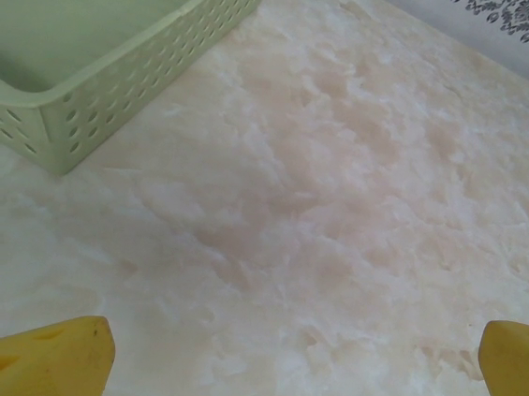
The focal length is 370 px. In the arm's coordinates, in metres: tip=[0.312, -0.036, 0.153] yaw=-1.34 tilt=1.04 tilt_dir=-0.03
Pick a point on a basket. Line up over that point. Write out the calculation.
Basket: at (140, 79)
Going straight down, the gripper lands at: (194, 381)
Offset right in the picture ~ -0.065 m
Offset up in the picture ~ 0.164 m
Picture right, in the arm's axes = (cos(yaw), sin(yaw)) = (cos(-1.34), sin(-1.34)) = (0.229, -0.973)
Picture up, in the arm's axes = (-sin(yaw), cos(yaw)) = (0.973, 0.229)
Move = offset right * picture right + offset up * picture up = -0.065 * (0.229, -0.973) + 0.164 * (0.973, 0.229) = (0.145, 0.101) m
Goal = tip + move = (0.312, -0.036) + (0.145, 0.101) = (0.457, 0.065) m
Distance to move = sqrt(0.145**2 + 0.101**2) = 0.177 m
Lined up before the move (within 0.02 m)? 0.177 >= 0.02, so no
